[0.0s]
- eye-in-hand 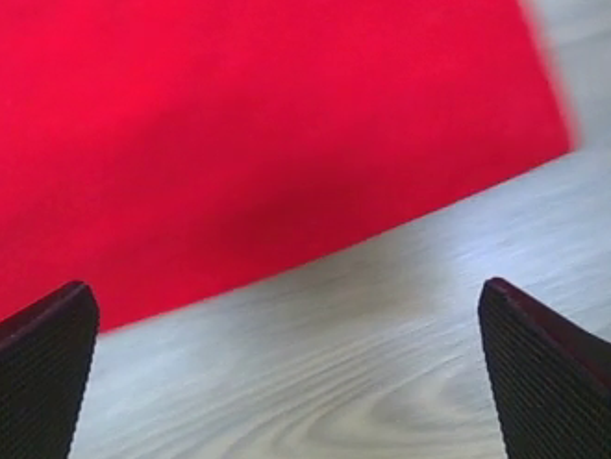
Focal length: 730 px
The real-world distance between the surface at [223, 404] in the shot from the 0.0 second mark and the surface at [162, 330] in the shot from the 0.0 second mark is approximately 28 mm.
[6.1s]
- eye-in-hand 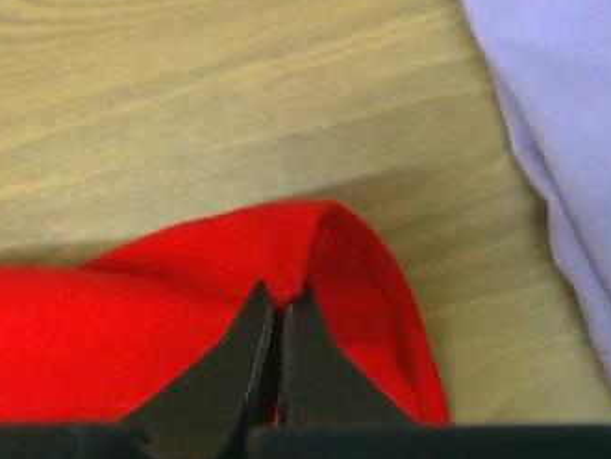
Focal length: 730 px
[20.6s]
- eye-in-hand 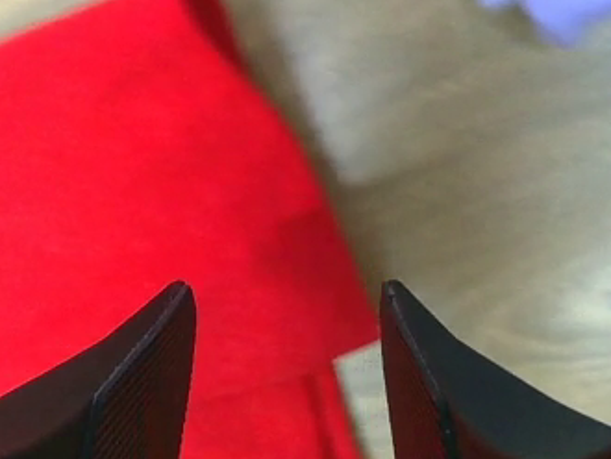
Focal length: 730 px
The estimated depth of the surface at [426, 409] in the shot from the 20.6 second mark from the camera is 86 mm.
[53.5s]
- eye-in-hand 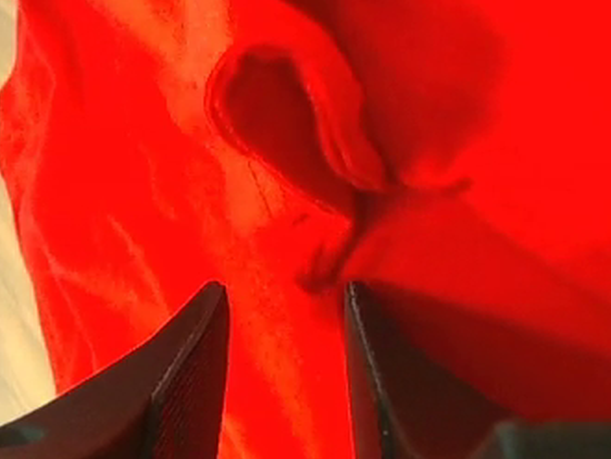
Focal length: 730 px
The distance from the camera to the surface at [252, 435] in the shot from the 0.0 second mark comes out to 215 mm.
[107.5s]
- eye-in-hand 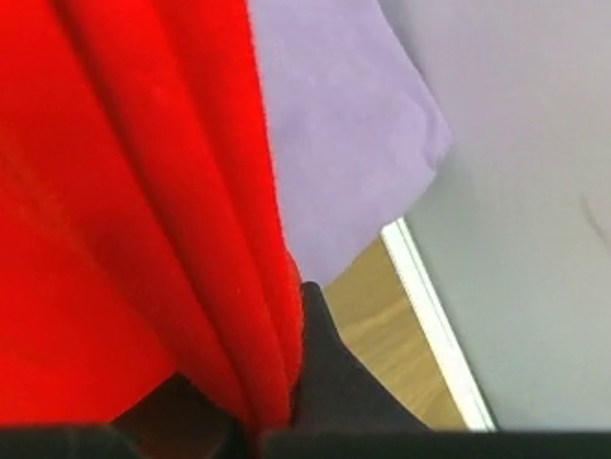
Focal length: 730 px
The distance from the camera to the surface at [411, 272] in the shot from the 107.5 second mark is 347 mm.
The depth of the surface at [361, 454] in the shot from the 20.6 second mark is 188 mm.
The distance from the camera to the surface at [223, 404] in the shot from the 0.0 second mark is 212 mm.
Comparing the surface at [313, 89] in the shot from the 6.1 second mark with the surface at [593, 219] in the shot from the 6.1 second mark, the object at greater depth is the surface at [313, 89] in the shot from the 6.1 second mark.
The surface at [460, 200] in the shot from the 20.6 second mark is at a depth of 166 mm.
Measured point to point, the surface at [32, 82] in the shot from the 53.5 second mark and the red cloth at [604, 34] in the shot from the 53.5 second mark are 215 mm apart.
